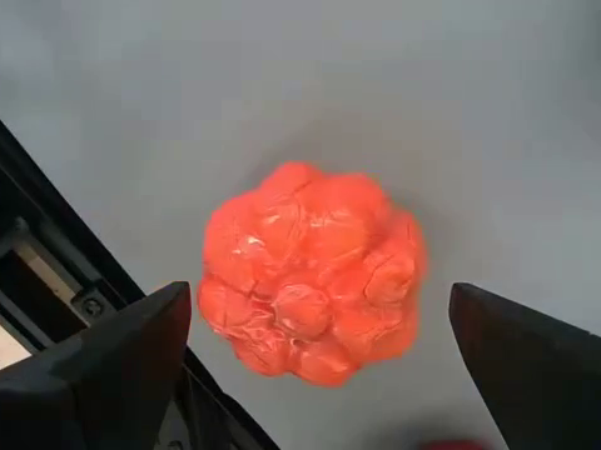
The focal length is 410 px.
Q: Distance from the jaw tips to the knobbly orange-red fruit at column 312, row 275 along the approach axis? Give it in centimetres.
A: 0.7
